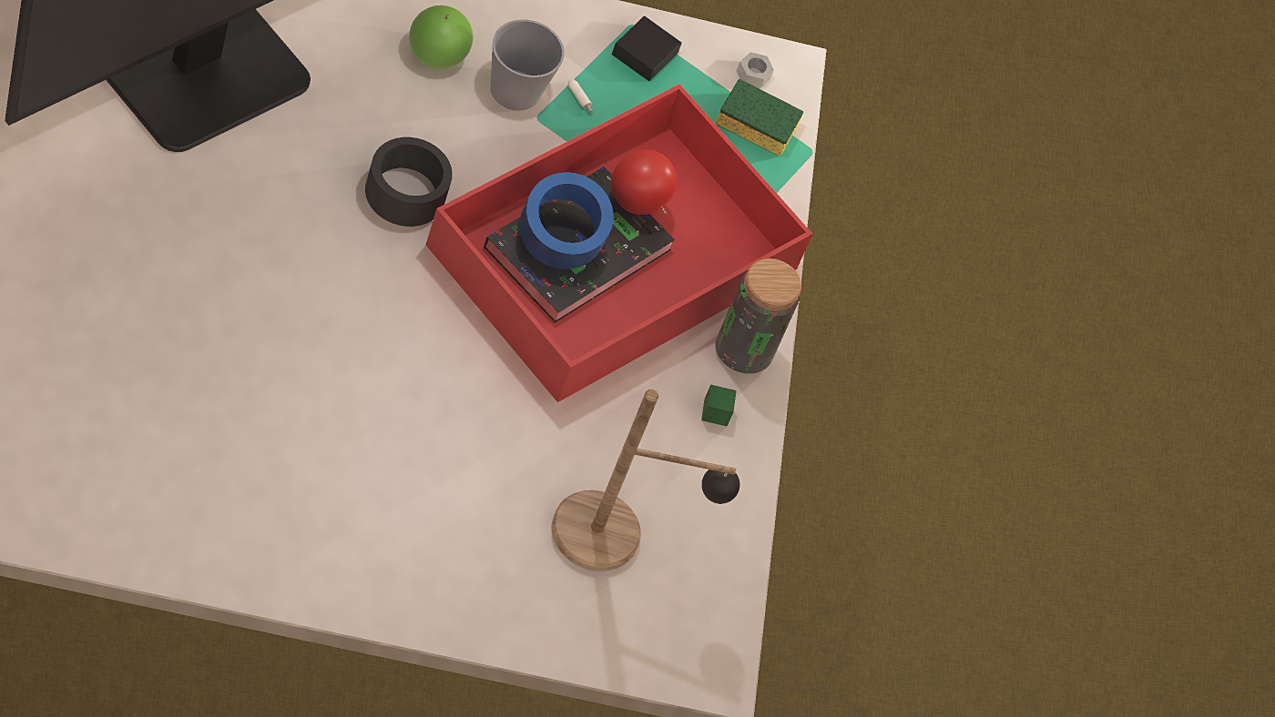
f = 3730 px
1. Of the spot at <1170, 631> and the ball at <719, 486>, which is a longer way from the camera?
The spot at <1170, 631>, by depth.
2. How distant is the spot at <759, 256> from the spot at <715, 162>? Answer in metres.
Estimated: 0.13 m.
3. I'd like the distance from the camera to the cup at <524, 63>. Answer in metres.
Roughly 4.62 m.
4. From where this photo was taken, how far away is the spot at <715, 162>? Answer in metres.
Estimated at 4.58 m.
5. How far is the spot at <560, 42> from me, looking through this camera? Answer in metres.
4.56 m or so.
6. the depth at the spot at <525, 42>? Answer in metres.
Somewhere near 4.59 m.
